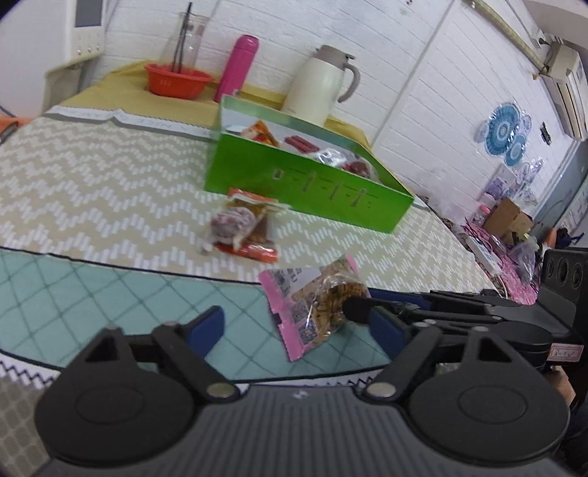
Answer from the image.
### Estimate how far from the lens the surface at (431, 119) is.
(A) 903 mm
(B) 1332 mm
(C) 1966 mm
A

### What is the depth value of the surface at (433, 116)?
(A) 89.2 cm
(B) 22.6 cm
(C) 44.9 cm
A

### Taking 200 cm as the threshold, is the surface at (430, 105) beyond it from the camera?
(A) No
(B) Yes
A

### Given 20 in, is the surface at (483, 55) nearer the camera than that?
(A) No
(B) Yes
A

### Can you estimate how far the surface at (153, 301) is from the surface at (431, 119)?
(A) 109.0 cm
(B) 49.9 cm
A

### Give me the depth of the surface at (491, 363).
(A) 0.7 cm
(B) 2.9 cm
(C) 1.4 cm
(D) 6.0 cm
D

